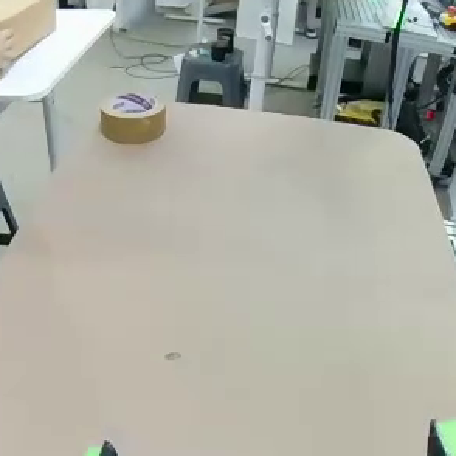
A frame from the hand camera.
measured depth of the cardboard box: 1173 mm
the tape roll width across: 105 mm
